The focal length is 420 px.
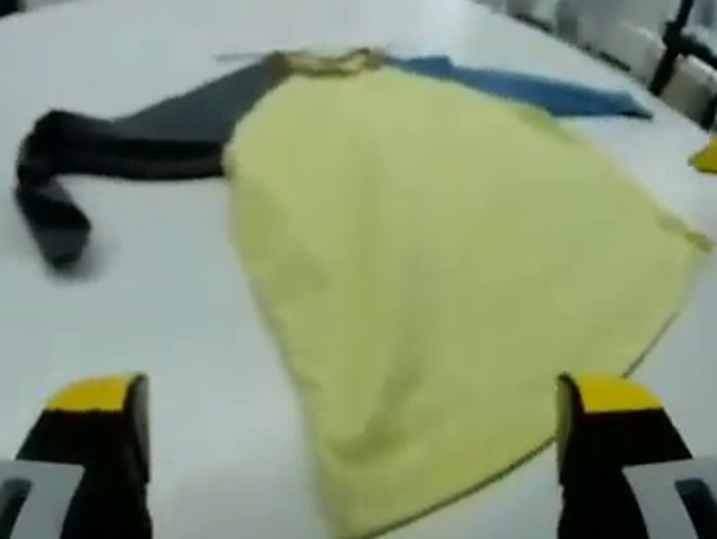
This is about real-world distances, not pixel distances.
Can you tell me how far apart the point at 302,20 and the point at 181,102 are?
0.348 m

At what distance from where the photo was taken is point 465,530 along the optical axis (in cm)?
13.9

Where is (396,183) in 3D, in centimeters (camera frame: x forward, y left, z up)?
(28.2, -2.6, 5.9)

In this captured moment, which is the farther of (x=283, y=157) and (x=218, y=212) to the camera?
(x=283, y=157)

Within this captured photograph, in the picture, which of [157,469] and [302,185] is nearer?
[157,469]

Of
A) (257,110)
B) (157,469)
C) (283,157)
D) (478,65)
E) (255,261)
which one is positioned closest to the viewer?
(157,469)

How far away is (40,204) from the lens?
196 millimetres

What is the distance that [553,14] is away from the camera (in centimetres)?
298.0

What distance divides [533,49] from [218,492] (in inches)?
31.02

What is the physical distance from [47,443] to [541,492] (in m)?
0.178

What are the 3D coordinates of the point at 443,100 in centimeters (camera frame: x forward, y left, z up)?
(38.6, -8.7, 16.6)

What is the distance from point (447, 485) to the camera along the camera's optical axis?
0.152 m

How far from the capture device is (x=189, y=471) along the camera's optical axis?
0.469 ft

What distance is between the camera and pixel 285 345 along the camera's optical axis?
7.51 inches

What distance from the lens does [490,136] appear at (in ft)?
1.152

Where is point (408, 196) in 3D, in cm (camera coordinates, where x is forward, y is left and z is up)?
(27.5, -3.4, 4.8)

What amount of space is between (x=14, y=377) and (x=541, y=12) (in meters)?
4.263

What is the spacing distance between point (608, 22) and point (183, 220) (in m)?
5.200

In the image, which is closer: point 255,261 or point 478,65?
point 255,261

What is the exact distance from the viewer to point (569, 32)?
2.776 m

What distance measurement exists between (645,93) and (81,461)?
882 mm

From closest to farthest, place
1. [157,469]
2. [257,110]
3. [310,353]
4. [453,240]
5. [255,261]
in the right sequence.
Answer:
[157,469] < [310,353] < [255,261] < [453,240] < [257,110]

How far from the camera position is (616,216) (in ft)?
0.963
